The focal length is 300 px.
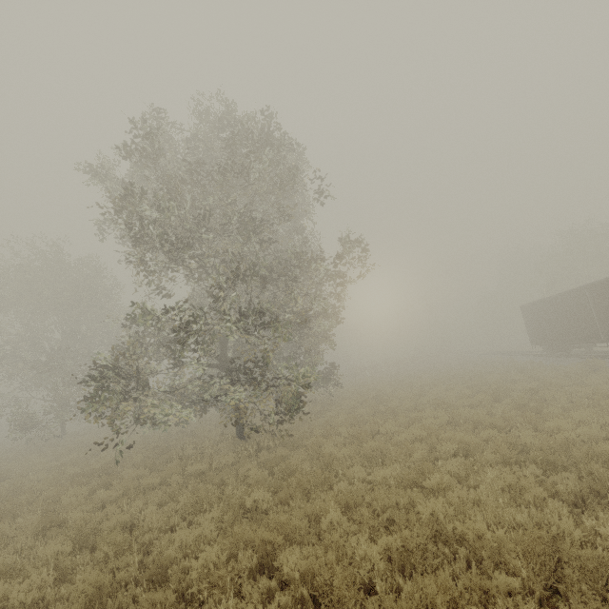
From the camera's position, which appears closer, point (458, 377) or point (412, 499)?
point (412, 499)

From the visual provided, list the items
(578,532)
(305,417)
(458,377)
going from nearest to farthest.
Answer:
(578,532) < (305,417) < (458,377)

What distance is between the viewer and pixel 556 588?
4.11m

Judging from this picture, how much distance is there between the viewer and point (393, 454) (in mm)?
9234

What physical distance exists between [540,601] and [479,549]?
81cm

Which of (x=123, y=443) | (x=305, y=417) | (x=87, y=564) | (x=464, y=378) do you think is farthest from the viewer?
(x=464, y=378)

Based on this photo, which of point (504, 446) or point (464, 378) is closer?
point (504, 446)

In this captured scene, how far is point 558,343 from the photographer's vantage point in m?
23.5

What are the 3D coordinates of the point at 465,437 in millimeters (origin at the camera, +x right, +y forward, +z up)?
(4730, 8930, -3893)

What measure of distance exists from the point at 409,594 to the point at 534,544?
1.82m

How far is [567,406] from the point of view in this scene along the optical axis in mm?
11039

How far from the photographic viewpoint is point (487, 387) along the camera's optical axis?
58.5 ft

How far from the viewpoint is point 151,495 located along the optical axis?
356 inches

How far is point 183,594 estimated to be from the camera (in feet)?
16.0

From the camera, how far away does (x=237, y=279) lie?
35.1 feet

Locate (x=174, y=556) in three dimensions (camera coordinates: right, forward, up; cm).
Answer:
(-247, 580, -479)

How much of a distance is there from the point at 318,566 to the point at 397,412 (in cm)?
1150

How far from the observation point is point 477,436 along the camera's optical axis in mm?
9523

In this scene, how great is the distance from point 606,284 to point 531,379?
6930 millimetres

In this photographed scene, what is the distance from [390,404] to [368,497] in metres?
10.8

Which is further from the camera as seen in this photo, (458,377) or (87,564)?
(458,377)
